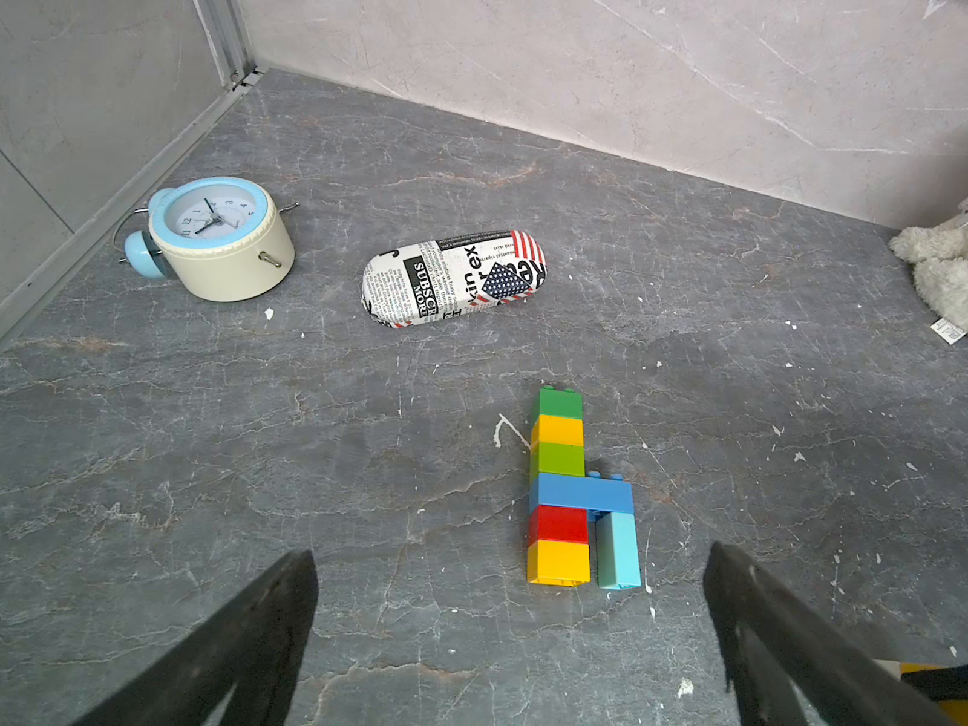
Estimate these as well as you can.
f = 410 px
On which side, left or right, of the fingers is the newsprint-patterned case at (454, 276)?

Easy: left.

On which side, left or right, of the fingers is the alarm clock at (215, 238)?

Easy: left.

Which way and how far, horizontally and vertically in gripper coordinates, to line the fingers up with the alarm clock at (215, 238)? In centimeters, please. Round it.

It's 21cm left and 2cm up in the gripper's frame.

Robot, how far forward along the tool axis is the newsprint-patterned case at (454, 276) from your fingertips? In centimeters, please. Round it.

Around 26cm to go.

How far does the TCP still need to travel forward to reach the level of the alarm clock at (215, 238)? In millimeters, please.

It's 225mm.

